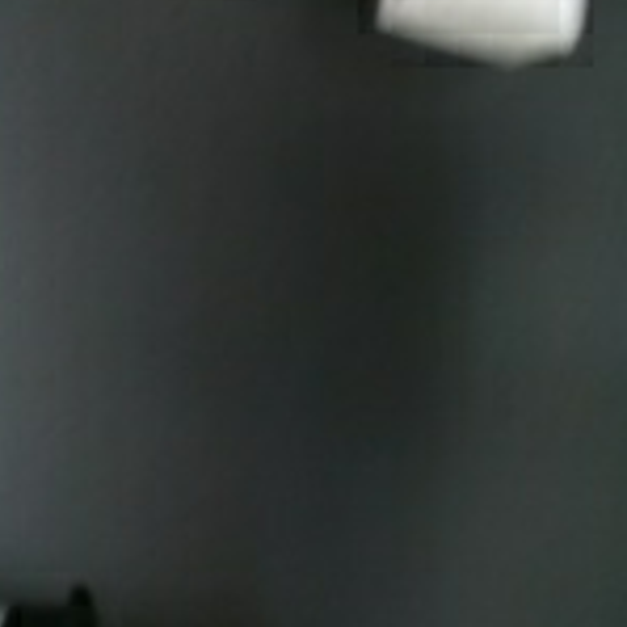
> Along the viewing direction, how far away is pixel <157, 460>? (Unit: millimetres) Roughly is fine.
144 mm
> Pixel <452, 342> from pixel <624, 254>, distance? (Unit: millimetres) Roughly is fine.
41 mm
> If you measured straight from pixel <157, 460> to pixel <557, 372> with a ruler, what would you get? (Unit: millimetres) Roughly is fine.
89 mm
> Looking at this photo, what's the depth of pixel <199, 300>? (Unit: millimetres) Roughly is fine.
143 mm
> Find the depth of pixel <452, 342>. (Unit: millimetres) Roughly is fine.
147 mm
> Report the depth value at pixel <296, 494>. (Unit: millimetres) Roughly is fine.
147 mm
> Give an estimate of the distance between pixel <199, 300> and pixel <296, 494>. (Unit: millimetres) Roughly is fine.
32 mm
